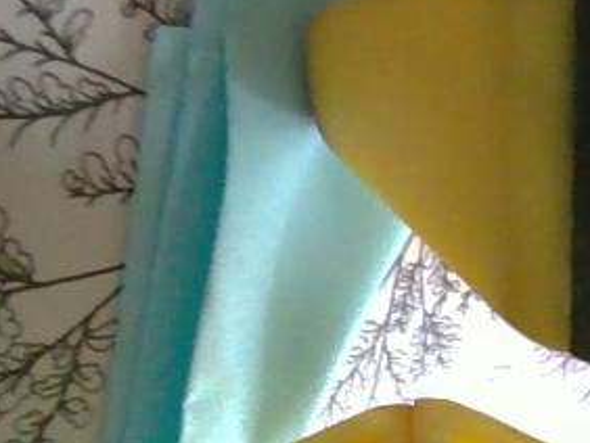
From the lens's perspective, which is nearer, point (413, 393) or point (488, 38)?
point (488, 38)

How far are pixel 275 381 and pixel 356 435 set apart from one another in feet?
0.068

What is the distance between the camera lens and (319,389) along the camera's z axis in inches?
4.25

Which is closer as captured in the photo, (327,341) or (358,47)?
(358,47)

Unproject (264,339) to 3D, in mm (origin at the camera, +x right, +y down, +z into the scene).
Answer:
(-3, 14, 100)

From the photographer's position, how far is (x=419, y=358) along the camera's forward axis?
11.8cm

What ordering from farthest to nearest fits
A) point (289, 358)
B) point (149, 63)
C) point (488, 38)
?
point (289, 358), point (149, 63), point (488, 38)

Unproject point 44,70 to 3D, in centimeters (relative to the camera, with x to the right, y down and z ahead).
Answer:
(-2.2, -1.4, 7.6)

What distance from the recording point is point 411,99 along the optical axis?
7.2 centimetres

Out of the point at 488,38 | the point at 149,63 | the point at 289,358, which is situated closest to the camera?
the point at 488,38

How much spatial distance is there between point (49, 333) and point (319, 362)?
0.036 metres

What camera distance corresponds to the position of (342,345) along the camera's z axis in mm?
108

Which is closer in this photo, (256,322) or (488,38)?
(488,38)

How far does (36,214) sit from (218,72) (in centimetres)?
2.3

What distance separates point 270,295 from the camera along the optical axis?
9.9 centimetres

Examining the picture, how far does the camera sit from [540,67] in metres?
0.057

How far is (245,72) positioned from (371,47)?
0.017 metres

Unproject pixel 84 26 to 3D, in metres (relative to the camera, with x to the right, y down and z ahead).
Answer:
(-0.019, -0.018, 0.077)

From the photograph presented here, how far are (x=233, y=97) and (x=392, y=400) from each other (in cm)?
5.2

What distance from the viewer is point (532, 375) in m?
0.137

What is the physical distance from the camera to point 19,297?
81 mm

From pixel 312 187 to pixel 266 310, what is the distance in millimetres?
16

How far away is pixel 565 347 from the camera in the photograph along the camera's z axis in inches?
2.68
